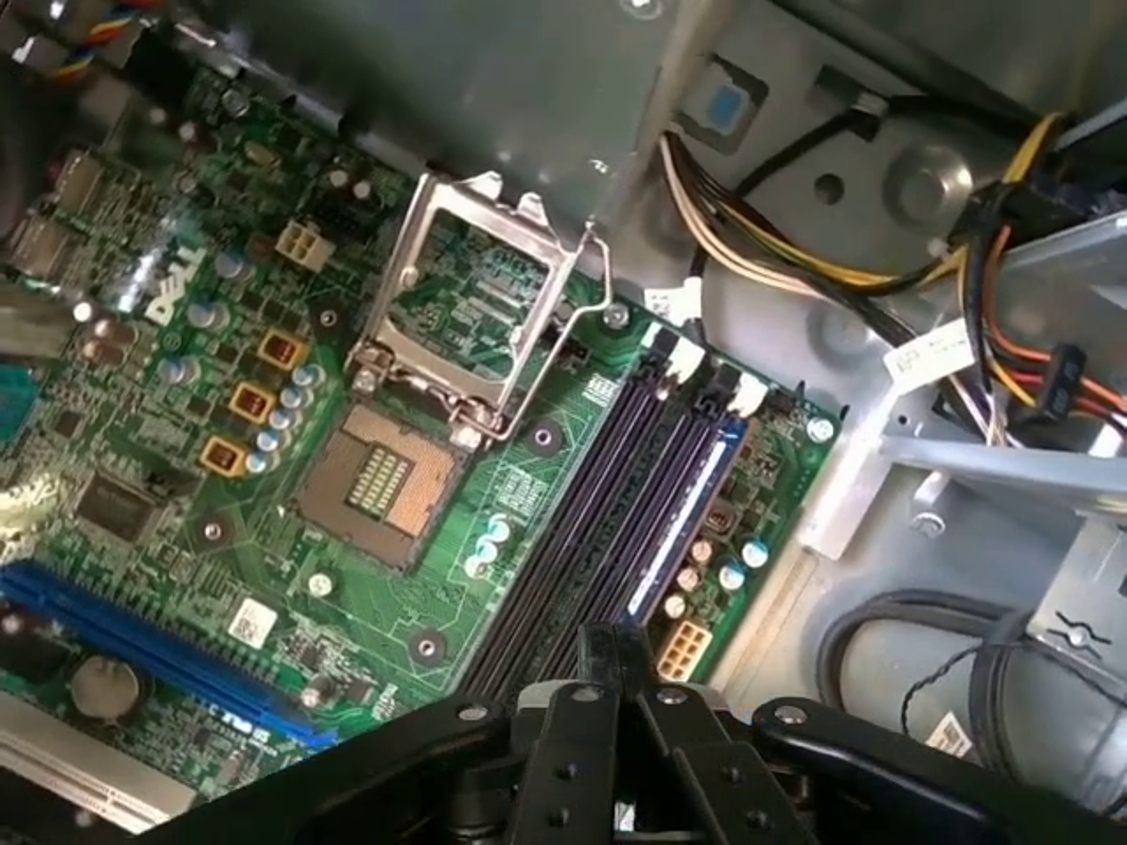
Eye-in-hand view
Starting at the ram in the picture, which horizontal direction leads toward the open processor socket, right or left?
left

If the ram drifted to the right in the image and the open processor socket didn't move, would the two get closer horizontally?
no

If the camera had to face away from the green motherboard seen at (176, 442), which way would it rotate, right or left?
right

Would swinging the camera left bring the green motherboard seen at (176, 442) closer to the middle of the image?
yes

